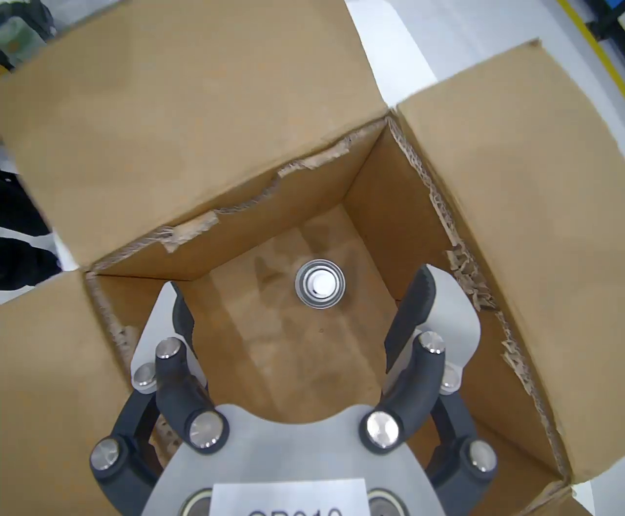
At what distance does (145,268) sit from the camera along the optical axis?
17.9 centimetres

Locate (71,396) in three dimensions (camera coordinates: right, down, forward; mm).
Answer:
(-139, 81, 133)

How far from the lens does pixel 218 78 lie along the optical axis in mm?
136

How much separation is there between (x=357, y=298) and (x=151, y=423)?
9.79 inches

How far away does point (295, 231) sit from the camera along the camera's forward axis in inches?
11.97

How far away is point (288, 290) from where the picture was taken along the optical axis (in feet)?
0.97

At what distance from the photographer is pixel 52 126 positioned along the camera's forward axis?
124 mm

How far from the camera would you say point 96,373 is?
0.446 ft

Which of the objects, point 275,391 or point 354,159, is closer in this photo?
point 354,159

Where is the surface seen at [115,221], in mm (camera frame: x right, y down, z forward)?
(-116, -23, 142)

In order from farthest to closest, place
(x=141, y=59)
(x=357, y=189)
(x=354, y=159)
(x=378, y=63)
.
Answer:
(x=378, y=63) → (x=357, y=189) → (x=354, y=159) → (x=141, y=59)

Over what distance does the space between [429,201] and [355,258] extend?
144 millimetres

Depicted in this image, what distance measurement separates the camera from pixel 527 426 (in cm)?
15.8

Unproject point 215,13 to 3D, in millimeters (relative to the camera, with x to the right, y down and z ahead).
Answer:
(-53, -144, 127)

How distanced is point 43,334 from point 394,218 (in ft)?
0.88

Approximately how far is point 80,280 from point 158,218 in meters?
0.06

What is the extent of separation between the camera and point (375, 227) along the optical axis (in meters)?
0.26

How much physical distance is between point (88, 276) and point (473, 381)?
1.006 feet

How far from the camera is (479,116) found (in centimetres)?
14.9

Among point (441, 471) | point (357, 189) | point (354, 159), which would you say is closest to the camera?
point (441, 471)

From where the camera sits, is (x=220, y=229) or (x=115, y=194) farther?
(x=220, y=229)

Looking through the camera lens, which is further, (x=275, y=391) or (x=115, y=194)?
(x=275, y=391)

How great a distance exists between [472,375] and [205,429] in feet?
0.76
